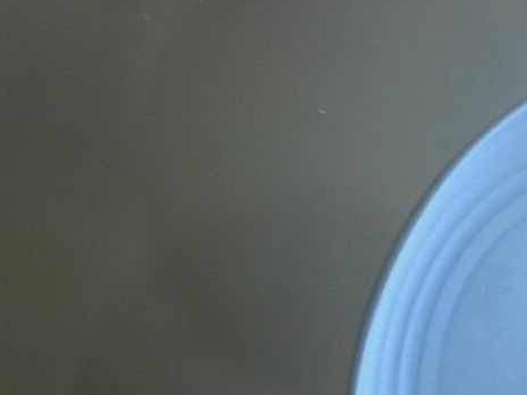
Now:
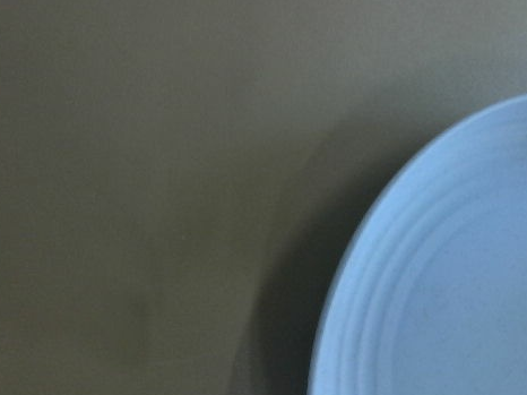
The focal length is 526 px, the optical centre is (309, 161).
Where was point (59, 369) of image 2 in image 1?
out of view
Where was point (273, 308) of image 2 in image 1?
out of view
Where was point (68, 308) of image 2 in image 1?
out of view
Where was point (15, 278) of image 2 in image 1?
out of view
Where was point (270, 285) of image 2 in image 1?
out of view
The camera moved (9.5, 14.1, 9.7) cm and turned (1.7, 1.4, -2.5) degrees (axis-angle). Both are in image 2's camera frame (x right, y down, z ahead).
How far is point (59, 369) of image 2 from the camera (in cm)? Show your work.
Match in image 1: out of view, so can't triangulate
Depth ≈ 16.9 cm
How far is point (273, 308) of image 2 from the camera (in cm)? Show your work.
Match in image 1: out of view, so can't triangulate
Depth ≈ 19.4 cm
